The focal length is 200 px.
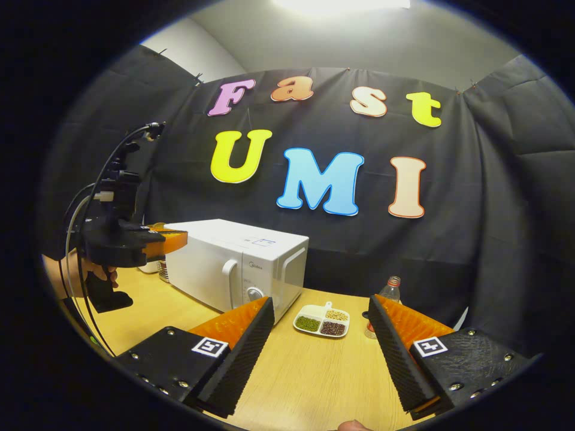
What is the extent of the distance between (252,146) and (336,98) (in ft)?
1.80

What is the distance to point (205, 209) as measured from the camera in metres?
0.98

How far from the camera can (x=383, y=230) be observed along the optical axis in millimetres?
735

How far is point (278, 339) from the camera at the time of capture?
38.4 cm

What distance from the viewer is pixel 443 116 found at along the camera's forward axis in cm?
64.6

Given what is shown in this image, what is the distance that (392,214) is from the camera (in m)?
0.73

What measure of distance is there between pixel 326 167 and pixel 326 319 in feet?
2.27

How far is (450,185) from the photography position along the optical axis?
622mm

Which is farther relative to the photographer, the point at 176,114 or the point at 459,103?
the point at 176,114

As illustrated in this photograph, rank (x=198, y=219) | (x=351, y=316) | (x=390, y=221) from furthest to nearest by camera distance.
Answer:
1. (x=198, y=219)
2. (x=390, y=221)
3. (x=351, y=316)

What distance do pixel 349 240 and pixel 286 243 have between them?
0.37 meters

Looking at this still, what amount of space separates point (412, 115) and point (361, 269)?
926mm

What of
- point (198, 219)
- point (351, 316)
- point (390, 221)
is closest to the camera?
point (351, 316)

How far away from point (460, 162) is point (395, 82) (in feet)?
2.26

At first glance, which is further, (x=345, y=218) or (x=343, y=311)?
(x=345, y=218)

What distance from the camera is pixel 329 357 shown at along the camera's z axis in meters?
0.32

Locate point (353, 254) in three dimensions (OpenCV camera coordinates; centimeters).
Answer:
(28.0, 19.2, 77.2)

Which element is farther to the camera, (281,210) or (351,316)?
(281,210)

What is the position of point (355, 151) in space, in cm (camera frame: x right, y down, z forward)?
(30.1, -33.6, 79.7)

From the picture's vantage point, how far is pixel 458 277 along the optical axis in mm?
559

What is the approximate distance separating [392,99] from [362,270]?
3.404 ft

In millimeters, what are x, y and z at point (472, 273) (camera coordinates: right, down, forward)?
(788, 293, 504)

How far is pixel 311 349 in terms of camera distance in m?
0.34
